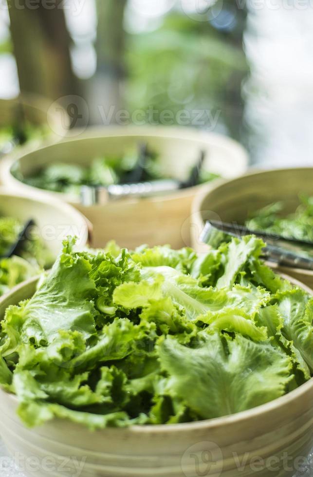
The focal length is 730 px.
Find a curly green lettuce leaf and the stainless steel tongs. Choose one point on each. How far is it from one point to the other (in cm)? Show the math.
Curly green lettuce leaf: at (225, 374), depth ~ 69.1 cm
Stainless steel tongs: at (138, 185), depth ~ 107.4 cm
Offset in the image plane ~ 22.4 cm
Depth offset = 107.4 - 69.1 = 38.3 cm
Total distance = sqrt(offset in the image plane**2 + depth offset**2) = sqrt(22.4**2 + 38.3**2) = 44.4 cm
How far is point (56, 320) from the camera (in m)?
0.72
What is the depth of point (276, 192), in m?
1.05
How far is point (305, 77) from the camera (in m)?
1.52
